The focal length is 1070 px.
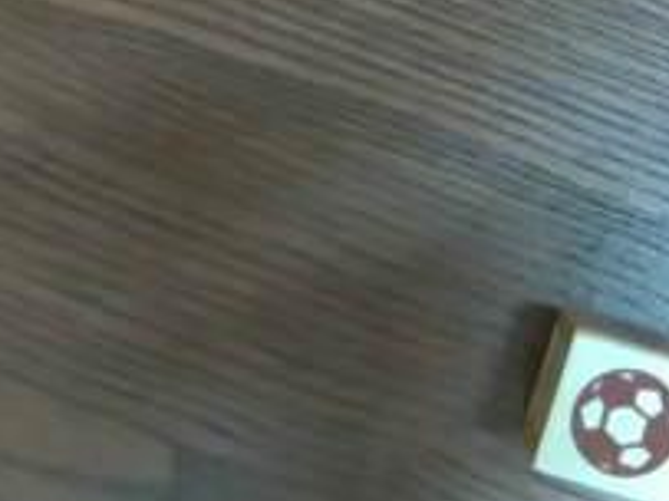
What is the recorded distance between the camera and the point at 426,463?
244 mm

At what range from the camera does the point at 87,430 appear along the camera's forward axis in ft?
0.821

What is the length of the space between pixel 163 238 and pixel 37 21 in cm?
5.7

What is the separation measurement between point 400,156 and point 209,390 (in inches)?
2.69

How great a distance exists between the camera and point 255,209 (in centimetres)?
24.4

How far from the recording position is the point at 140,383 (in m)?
0.249

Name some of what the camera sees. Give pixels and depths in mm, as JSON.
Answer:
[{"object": "soccer-ball cube", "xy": [617, 413], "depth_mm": 209}]

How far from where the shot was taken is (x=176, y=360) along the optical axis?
0.247 metres

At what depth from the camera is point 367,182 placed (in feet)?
0.790

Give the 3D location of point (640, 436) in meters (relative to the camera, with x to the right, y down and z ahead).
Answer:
(0.061, 0.037, 0.208)

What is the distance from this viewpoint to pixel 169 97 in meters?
0.244

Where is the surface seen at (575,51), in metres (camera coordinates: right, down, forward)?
(0.054, -0.045, 0.235)

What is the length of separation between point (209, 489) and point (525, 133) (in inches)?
4.24

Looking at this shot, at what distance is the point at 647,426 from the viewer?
208 millimetres
